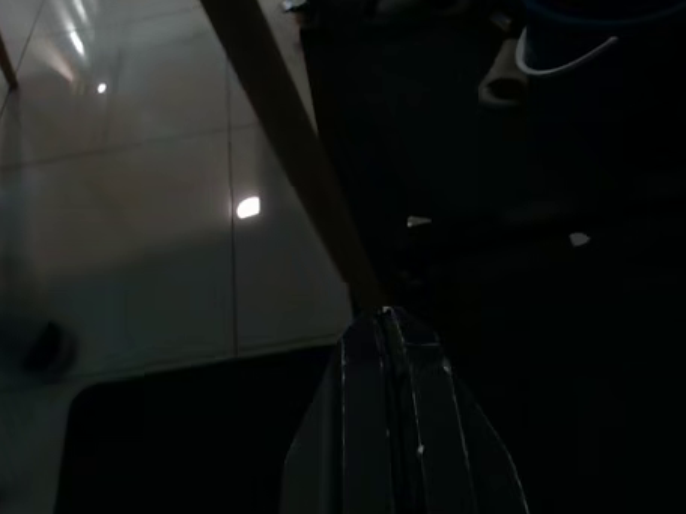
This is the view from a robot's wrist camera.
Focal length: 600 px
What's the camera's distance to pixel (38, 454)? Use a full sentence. Pixel (38, 454) appears at a camera distance of 0.885 m.
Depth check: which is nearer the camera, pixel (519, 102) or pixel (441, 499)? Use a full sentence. Measured from the camera, the closer of pixel (519, 102) and pixel (441, 499) is pixel (441, 499).
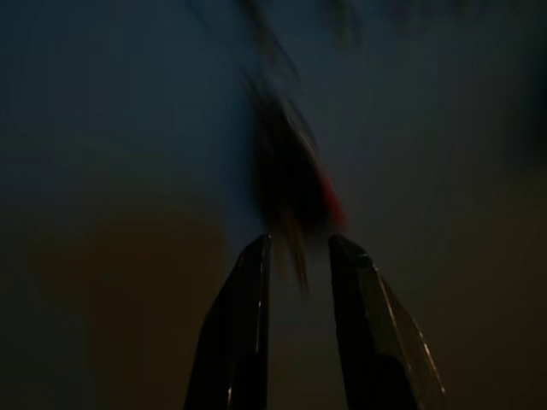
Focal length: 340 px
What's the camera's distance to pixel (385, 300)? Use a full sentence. Pixel (385, 300) appears at a camera distance of 0.077 m.
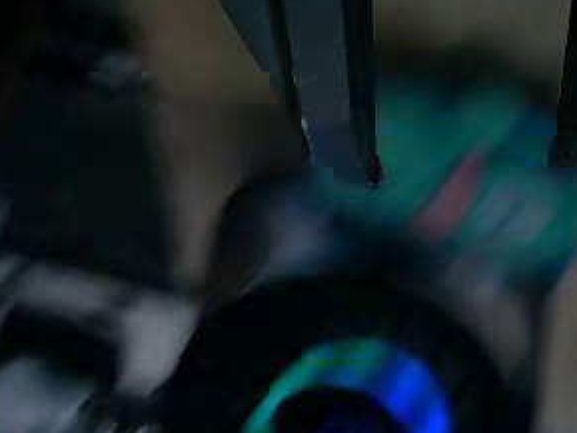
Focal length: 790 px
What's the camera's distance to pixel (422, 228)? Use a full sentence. Pixel (422, 228) appears at a camera distance of 0.268 m.
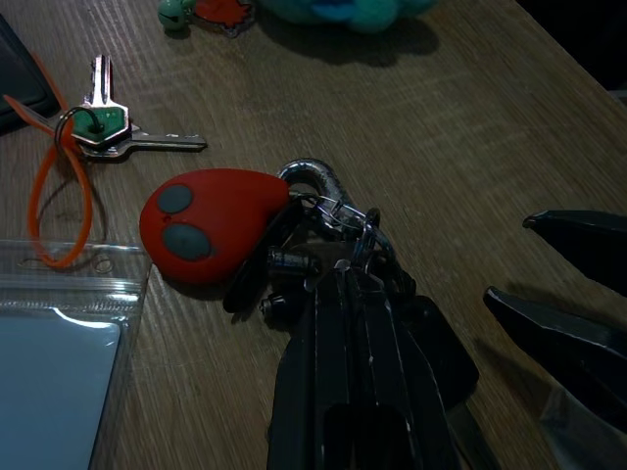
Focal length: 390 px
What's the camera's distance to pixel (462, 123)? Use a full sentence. Pixel (462, 123) appears at a camera distance of 0.177 m.
